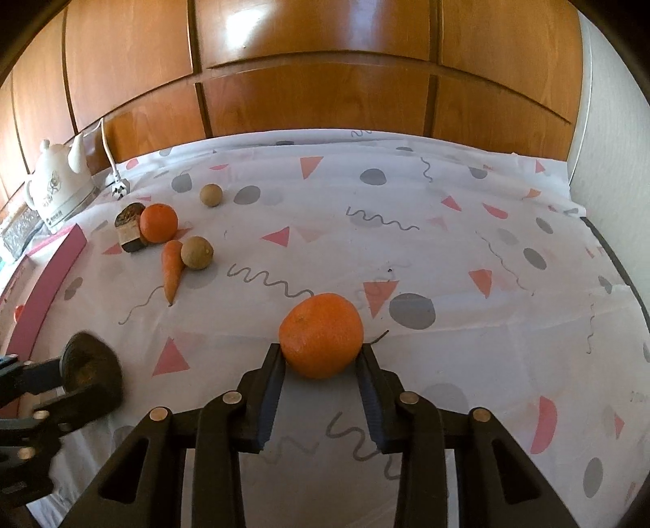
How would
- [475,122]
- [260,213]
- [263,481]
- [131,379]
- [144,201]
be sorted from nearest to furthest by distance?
[263,481] < [131,379] < [260,213] < [144,201] < [475,122]

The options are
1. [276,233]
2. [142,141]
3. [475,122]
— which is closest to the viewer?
[276,233]

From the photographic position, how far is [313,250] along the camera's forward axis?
0.188 m

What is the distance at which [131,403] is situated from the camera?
0.100 meters

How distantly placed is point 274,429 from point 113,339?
131 millimetres

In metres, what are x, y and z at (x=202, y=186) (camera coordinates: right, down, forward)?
(-0.140, -0.116, 0.261)

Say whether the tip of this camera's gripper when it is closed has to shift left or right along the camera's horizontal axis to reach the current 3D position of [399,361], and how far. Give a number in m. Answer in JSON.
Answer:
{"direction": "right", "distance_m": 0.042}

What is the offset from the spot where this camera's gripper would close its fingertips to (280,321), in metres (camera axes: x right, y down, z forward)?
(-0.024, -0.014, 0.015)

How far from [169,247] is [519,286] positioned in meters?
0.285

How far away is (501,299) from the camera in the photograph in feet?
0.485

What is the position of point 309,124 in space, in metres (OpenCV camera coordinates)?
(-0.017, -0.261, 0.353)

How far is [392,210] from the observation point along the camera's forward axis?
22.4 centimetres

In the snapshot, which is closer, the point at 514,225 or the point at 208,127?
the point at 514,225

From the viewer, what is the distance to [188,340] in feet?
0.438

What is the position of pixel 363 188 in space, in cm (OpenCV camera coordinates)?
(4.7, -10.0, 24.9)

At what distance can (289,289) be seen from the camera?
16.1 cm

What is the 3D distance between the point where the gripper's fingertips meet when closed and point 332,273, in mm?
61

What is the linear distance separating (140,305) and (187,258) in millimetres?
51

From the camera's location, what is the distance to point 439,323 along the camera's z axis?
5.51 inches

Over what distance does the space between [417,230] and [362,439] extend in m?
0.172

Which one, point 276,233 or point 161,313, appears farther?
point 276,233

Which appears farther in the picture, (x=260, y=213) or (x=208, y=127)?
(x=208, y=127)

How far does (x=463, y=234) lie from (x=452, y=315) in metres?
0.099

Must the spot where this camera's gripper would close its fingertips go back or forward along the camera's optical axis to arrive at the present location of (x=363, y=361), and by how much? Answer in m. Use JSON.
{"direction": "back", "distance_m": 0.025}

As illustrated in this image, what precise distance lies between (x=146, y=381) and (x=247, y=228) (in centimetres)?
15.1

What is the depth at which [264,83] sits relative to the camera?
0.298 m

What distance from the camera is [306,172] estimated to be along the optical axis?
0.256m
